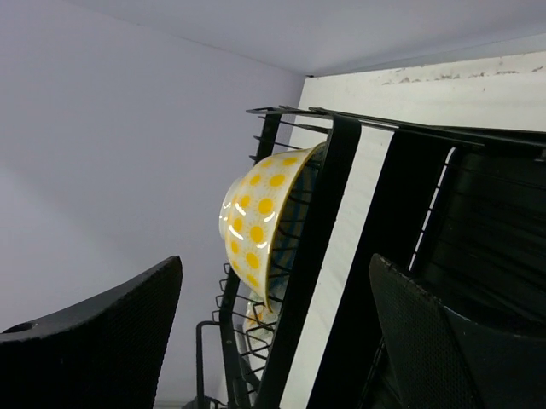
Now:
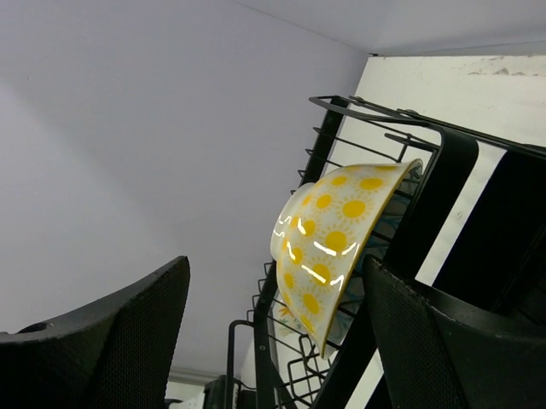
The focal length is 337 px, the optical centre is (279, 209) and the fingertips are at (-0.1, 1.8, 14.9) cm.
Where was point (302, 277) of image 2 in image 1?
[244, 240]
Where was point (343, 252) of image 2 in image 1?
[271, 213]
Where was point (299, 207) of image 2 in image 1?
[237, 189]
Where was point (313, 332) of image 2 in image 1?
[257, 286]
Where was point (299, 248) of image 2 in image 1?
[239, 218]
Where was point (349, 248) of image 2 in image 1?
[275, 209]
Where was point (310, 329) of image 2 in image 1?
[255, 284]
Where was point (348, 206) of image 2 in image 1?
[273, 179]
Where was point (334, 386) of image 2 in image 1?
[283, 337]
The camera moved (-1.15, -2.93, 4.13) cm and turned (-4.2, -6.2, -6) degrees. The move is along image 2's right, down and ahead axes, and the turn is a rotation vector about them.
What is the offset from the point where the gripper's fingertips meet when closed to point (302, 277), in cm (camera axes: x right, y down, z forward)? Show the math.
In image 1: (244, 240)
Lens distortion: small
Corrected for the turn = (244, 240) rotated by (4.2, 6.2, 6) degrees = (279, 213)
Parallax in y = 213 - 277 = -64 px
Pixels from centre = 213 - 209 = 4 px
Depth = (focal length * move down - pixels from centre * move ahead) / parallax = (337 * (-2.93) - 4 * 4.13) / (-64) = (-987.41 - 16.52) / (-64) = -1003.93 / (-64) = 15.7 cm
Right of the camera = (x - centre x) * depth / focal length = (302 - 279) * 15.7 / 337 = 1.1 cm
Down from the camera = (y - centre y) * depth / focal length = (277 - 209) * 15.7 / 337 = 3.2 cm
From the fingertips = (right, down, depth) - fingertips = (1.1, 3.2, 15.7) - (-0.1, 1.8, 14.9) = (1.2, 1.4, 0.8) cm
Between the fingers? maybe
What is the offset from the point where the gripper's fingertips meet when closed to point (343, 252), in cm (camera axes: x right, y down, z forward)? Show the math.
In image 1: (271, 213)
Lens distortion: small
Corrected for the turn = (271, 213) rotated by (4.2, 6.2, 6) degrees = (308, 189)
Parallax in y = 189 - 252 = -63 px
Pixels from centre = 189 - 209 = -20 px
Depth = (focal length * move down - pixels from centre * move ahead) / parallax = (337 * (-2.93) - (-20) * 4.13) / (-63) = (-987.41 - (-82.6)) / (-63) = -904.81 / (-63) = 14.4 cm
Right of the camera = (x - centre x) * depth / focal length = (343 - 279) * 14.4 / 337 = 2.7 cm
Down from the camera = (y - centre y) * depth / focal length = (252 - 209) * 14.4 / 337 = 1.8 cm
From the fingertips = (right, down, depth) - fingertips = (2.7, 1.8, 14.4) - (-0.1, 1.8, 14.9) = (2.8, 0.0, -0.5) cm
Between the fingers? maybe
